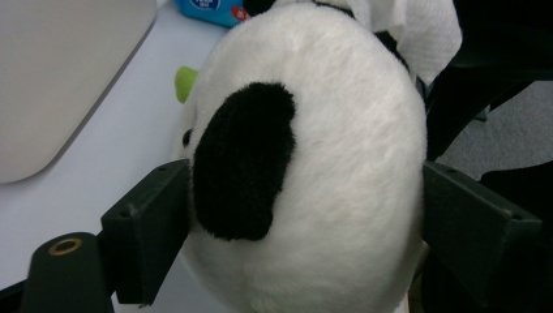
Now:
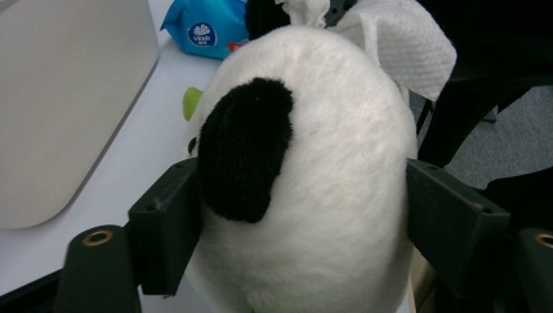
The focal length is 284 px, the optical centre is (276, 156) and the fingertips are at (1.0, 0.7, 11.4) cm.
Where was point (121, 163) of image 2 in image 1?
[111, 124]
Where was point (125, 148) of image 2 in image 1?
[116, 108]
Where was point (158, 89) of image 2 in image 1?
[153, 50]
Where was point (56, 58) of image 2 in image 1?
out of view
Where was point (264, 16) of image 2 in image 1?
out of view
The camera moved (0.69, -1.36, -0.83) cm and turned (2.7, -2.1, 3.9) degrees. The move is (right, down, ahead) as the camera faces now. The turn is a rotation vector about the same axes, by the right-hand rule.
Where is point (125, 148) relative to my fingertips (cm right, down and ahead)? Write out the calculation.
In image 1: (116, 108)
Lens distortion: small
With the camera's turn undone = (116, 108) rotated by (-2.7, 2.1, -3.9) degrees = (128, 133)
Shift in y = 133 − 148 = -15 px
Pixels from centre = 133 − 156 = -23 px
Depth = (focal length × move down − pixels from centre × move ahead) ÷ shift = (284 × (-1.36) − (-23) × (-0.83)) ÷ (-15) = (-386.24 − 19.09) ÷ (-15) = -405.33 ÷ (-15) = 27.0 cm
Right of the camera = (x − centre x) × depth ÷ focal length = (125 − 276) × 27.0 ÷ 284 = -14.4 cm
Down from the camera = (y − centre y) × depth ÷ focal length = (148 − 156) × 27.0 ÷ 284 = -0.8 cm
From the fingertips = (right, down, depth) − fingertips = (-14.4, -0.8, 27.0) − (1.0, 0.7, 11.4) = (-15.4, -1.5, 15.6) cm
Between the fingers? no
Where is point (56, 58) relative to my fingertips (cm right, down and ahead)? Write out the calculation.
In image 1: out of view, so can't triangulate
Estimated depth ≈ 18.7 cm
Right of the camera ≈ -14.7 cm
Down from the camera ≈ -6.6 cm
From the fingertips = (right, down, depth) − fingertips = (-14.7, -6.6, 18.7) − (1.0, 0.7, 11.4) = (-15.7, -7.3, 7.3) cm
Between the fingers? no
